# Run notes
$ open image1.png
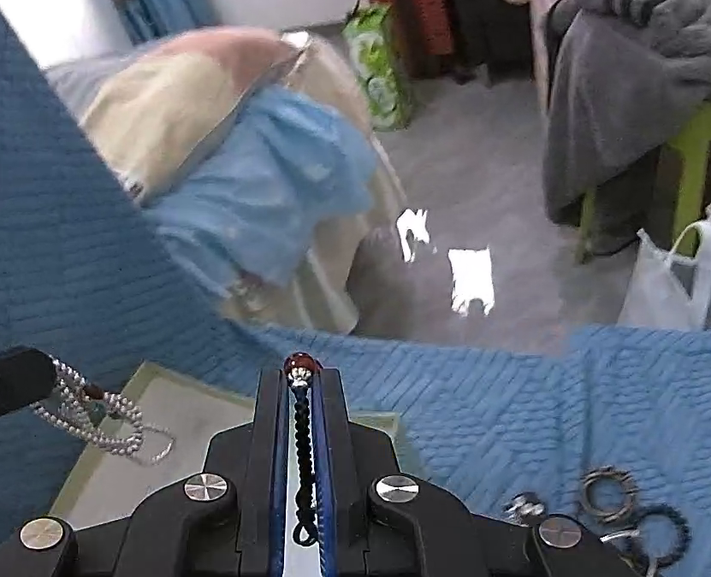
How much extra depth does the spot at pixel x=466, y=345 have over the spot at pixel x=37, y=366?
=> 0.856 m
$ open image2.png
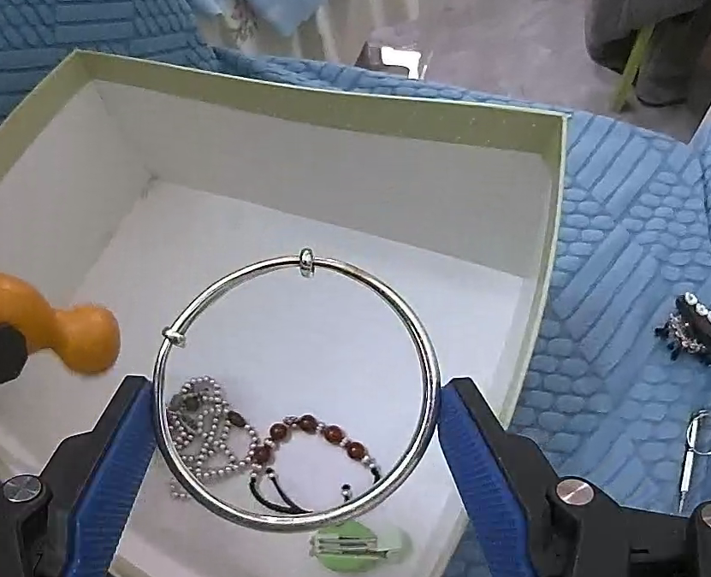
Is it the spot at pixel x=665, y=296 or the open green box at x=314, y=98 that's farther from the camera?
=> The spot at pixel x=665, y=296
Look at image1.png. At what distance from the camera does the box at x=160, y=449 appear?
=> 0.457 m
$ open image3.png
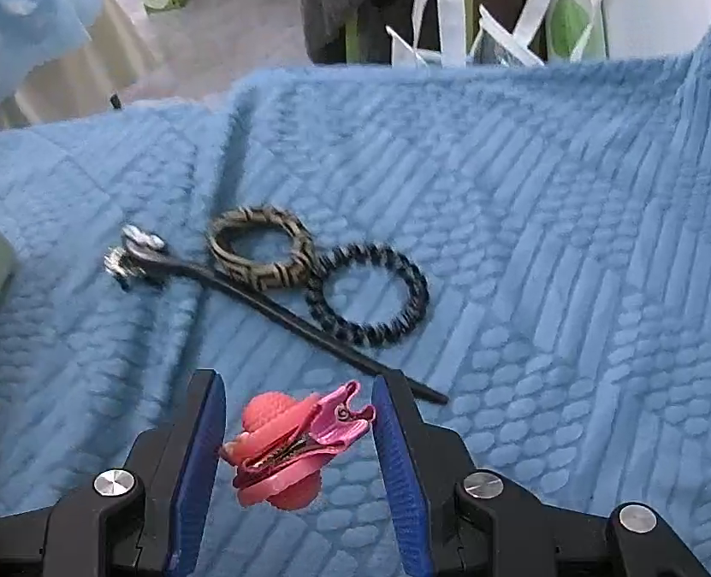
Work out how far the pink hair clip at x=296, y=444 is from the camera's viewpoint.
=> 0.101 m
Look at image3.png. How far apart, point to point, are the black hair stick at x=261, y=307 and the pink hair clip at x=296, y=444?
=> 0.138 m
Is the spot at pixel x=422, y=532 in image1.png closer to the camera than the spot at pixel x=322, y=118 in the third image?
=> Yes
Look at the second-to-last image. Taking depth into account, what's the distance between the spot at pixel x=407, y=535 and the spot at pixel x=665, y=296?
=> 0.171 m
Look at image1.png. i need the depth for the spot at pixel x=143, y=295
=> 0.467 m
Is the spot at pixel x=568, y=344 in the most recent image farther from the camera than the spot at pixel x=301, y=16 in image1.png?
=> No
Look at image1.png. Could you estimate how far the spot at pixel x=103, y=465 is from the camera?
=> 0.398 m
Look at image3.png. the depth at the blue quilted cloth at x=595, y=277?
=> 0.243 m
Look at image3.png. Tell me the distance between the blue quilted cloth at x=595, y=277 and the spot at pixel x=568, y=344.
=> 0.043 m
